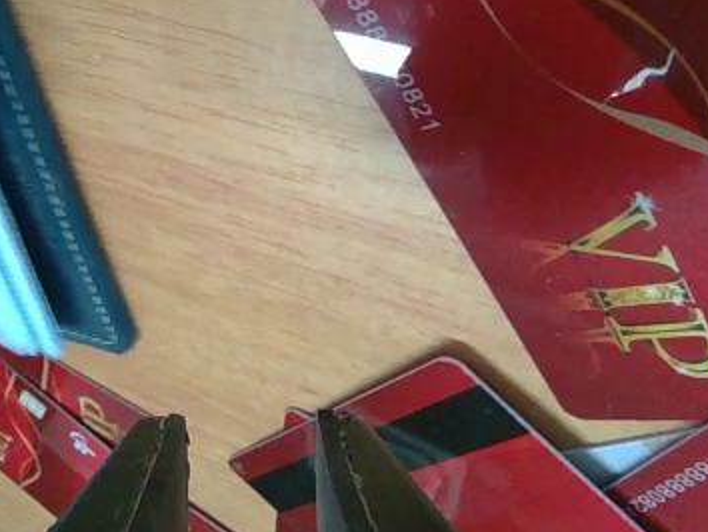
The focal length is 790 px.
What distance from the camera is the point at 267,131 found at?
0.111m

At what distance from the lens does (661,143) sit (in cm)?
8.8

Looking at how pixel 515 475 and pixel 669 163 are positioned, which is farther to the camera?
pixel 515 475

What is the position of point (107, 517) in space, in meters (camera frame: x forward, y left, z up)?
(0.069, 0.022, -0.022)

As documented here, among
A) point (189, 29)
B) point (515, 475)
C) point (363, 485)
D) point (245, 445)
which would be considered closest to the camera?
point (363, 485)

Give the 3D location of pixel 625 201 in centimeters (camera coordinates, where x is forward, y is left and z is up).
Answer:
(9.5, -3.1, 0.8)

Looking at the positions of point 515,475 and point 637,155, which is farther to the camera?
point 515,475

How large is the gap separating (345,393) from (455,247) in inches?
1.86

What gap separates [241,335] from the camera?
5.90 inches

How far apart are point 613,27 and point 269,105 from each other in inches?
1.82

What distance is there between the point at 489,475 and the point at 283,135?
69 mm

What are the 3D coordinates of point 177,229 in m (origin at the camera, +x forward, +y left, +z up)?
(0.136, 0.031, 0.006)

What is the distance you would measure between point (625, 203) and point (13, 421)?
20.0 centimetres

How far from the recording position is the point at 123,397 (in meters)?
0.190

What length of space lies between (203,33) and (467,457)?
83 mm

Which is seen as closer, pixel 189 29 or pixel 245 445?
pixel 189 29

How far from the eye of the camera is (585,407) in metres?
0.122

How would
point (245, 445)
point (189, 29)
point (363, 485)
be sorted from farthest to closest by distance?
point (245, 445) → point (189, 29) → point (363, 485)

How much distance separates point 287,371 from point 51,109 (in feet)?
0.213

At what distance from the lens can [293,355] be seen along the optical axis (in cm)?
14.6

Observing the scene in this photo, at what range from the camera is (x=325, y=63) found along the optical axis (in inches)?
3.90

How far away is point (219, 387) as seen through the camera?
0.166 meters

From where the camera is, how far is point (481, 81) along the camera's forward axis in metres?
0.092
